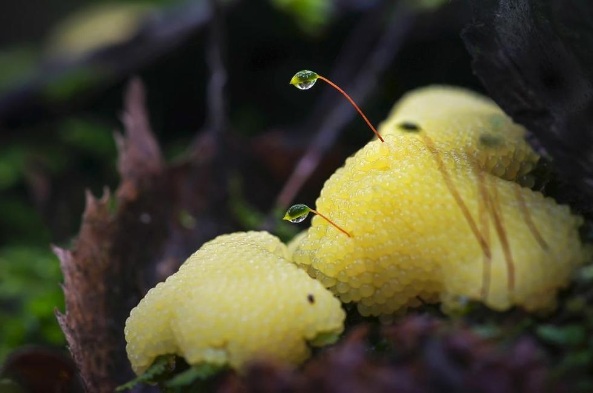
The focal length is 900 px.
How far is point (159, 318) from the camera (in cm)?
6.2
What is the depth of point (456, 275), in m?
0.06
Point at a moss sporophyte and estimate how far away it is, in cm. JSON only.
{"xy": [310, 80], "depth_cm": 6.7}
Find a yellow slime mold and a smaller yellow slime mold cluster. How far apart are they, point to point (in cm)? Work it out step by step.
Yellow slime mold: at (435, 232), depth ≈ 6.2 cm
Smaller yellow slime mold cluster: at (234, 308), depth ≈ 6.0 cm
Offset across the image ≈ 1.5 cm
Depth offset = 6.2 - 6.0 = 0.2 cm
Distance = √(offset across the image² + depth offset²) = √(1.5² + 0.2²) = 1.5 cm
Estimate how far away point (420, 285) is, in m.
0.06
